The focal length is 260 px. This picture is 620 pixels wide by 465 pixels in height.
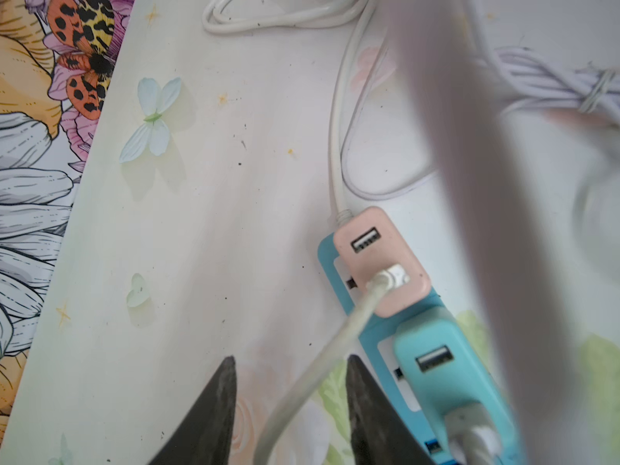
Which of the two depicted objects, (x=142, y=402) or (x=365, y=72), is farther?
(x=142, y=402)

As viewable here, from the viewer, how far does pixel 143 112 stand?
30.6cm

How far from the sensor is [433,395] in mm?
100

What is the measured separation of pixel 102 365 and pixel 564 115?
438 millimetres

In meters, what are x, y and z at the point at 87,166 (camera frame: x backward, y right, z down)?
(-0.332, -0.301, -0.084)

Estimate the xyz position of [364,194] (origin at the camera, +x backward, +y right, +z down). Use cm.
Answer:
(-19.4, 3.9, -2.7)

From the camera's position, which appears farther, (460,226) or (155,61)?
(155,61)

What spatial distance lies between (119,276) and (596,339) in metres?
0.39

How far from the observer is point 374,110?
0.662ft

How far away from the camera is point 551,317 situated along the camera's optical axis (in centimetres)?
15.1

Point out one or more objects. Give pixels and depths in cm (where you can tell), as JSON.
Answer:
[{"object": "teal adapter", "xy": [432, 371], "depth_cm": 10.1}, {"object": "pink adapter", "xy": [381, 262], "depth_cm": 11.3}, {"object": "white cable", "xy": [336, 343]}, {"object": "blue USB strip", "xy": [376, 343], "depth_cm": 15.2}]

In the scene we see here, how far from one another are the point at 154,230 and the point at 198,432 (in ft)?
0.84

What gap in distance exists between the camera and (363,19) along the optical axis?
0.690 ft

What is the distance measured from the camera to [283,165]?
22.5cm

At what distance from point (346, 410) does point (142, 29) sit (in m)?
0.47

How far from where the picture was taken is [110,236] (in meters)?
0.29

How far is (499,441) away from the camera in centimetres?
7.9

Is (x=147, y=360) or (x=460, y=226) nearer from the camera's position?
(x=460, y=226)
